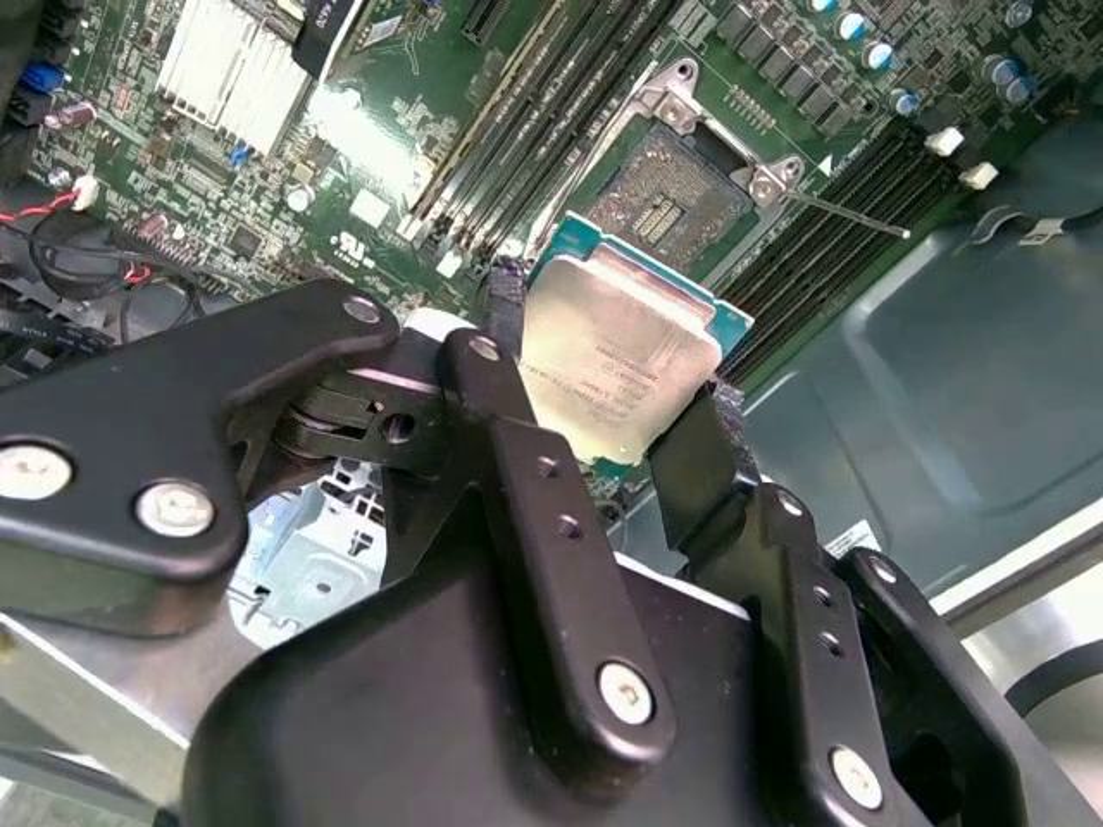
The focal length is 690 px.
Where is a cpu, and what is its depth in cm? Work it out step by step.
Pixel: (619, 345)
Opposite edges: (524, 299), (689, 403)
Size in the image = sqrt((689 - 524)**2 + (403 - 299)**2) = 195 px
Actual size ~ 4.3 cm
Distance = focal length * actual size / size in the image = 690 * 4.3 / 195 = 15.2 cm
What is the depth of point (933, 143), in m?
0.24
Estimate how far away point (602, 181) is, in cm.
26.6
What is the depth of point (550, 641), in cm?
6.3
